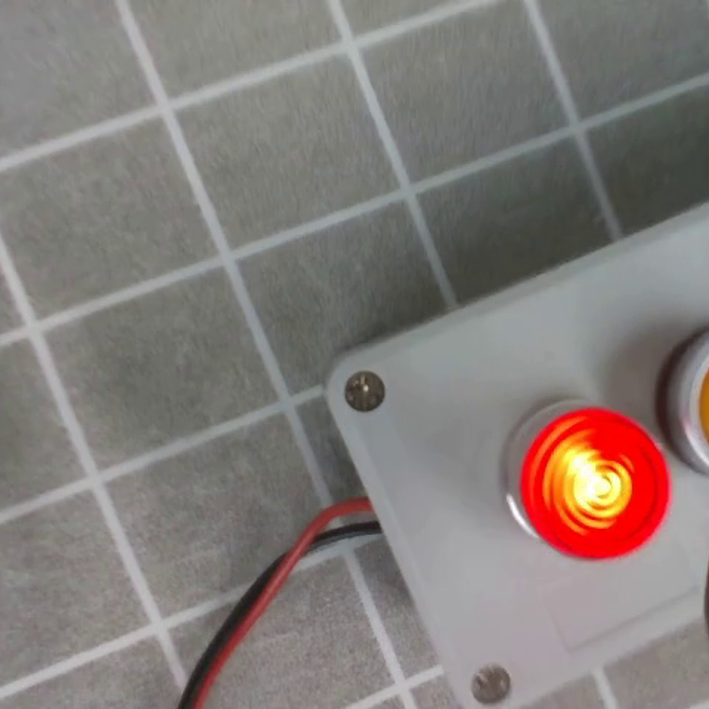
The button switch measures 2.6 cm across.
